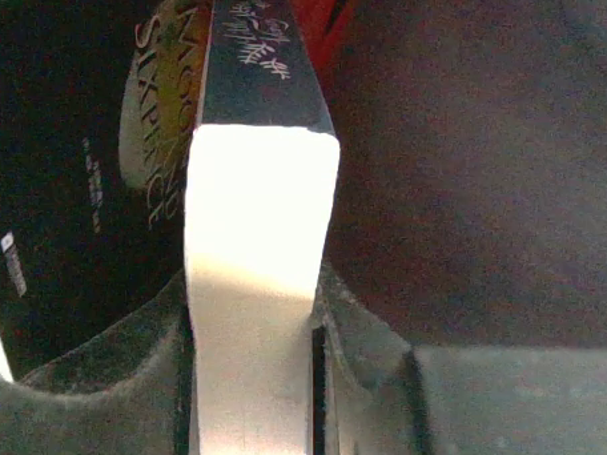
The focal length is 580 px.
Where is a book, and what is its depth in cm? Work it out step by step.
Pixel: (262, 162)
Edge pixels: (185, 222), (325, 234)
Size in pixels = √((325 − 185)² + (234 − 222)²) = 141 px
True size ≈ 2.2 cm
Distance from the camera = focal length × true size ÷ size in pixels = 580 × 2.2 ÷ 141 = 9.0 cm
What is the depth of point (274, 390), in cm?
10.2
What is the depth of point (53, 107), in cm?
18.6
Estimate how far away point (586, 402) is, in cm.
3.2
